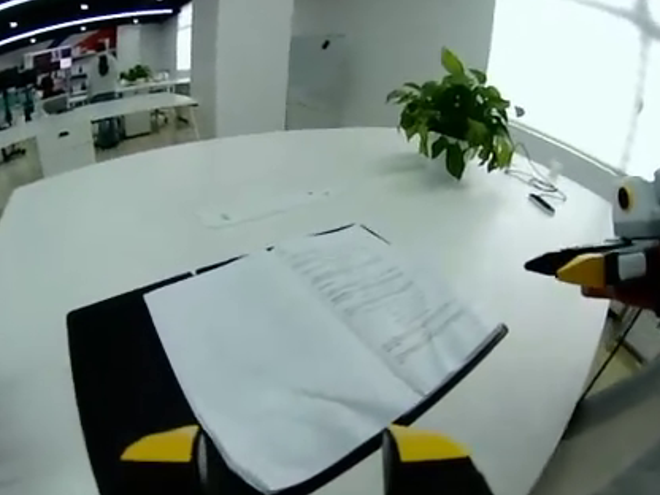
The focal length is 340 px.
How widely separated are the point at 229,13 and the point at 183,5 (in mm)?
5010

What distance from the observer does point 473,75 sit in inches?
34.00

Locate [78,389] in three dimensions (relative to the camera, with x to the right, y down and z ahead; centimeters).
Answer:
(-25.0, 13.9, 24.2)

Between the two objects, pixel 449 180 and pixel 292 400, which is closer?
pixel 292 400

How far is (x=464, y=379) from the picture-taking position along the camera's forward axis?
1.079 feet

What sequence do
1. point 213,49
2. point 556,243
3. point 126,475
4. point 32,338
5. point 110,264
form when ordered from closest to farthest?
point 126,475, point 32,338, point 110,264, point 556,243, point 213,49

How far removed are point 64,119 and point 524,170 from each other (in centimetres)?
296.2

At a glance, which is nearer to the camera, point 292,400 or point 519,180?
point 292,400

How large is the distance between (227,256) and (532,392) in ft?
1.482

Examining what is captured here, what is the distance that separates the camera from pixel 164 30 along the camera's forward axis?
5.691 meters

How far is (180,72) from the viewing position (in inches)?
223.02

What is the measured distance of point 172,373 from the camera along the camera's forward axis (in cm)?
28.8

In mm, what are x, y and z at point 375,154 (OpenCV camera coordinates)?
(153, -307, 1074)

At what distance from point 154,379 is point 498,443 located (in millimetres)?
352

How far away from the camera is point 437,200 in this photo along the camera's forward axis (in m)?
0.784

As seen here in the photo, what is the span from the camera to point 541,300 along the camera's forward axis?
479 mm

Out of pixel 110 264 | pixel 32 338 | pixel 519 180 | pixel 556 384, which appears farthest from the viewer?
pixel 519 180

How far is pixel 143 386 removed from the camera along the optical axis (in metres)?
0.267

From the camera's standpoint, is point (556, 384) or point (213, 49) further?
point (213, 49)

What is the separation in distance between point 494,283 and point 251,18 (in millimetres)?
2879

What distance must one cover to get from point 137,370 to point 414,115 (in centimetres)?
93.9

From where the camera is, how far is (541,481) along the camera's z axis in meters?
0.218

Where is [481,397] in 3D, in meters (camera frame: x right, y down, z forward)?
(0.169, 0.157, 0.310)
